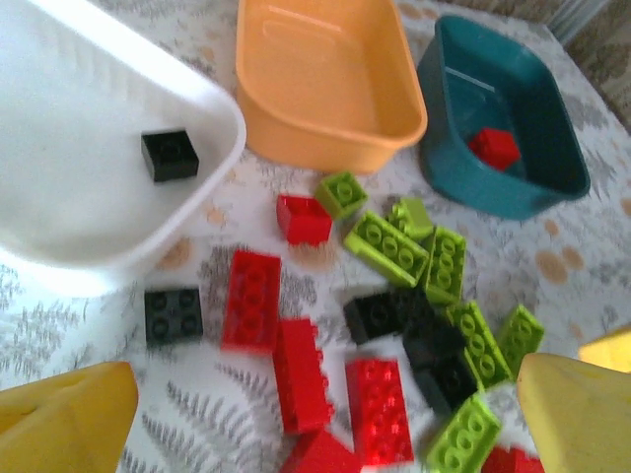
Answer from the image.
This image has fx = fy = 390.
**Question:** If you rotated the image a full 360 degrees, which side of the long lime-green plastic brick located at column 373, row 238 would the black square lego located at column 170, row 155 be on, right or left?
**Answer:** left

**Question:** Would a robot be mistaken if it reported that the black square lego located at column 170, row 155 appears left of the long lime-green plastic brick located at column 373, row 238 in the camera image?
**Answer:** no

